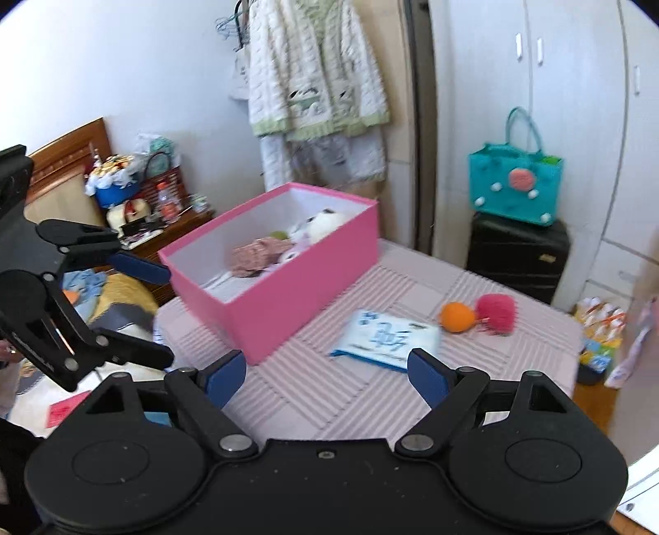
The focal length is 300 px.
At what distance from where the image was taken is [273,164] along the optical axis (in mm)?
1098

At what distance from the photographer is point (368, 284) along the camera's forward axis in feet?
1.595

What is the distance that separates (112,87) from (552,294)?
1971mm

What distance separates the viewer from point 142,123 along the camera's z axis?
1.121 meters

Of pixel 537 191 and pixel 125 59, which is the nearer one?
pixel 537 191

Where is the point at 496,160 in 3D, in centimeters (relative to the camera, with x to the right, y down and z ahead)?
(51.6, -37.9, 76.6)

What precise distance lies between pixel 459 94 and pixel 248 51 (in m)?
0.954

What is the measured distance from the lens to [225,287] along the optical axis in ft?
1.671

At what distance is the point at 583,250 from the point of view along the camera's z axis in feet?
2.767

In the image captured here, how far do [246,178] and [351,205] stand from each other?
1338 mm

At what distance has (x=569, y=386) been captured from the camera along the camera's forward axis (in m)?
0.285

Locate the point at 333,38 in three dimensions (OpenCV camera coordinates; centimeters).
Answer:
(2.9, -94.5, 89.4)

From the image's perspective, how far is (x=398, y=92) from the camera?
1.104 metres

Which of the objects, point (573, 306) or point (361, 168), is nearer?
point (573, 306)

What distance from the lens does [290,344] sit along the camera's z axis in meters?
0.405

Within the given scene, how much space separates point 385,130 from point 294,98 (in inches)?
19.82

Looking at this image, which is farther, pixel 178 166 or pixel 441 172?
pixel 178 166
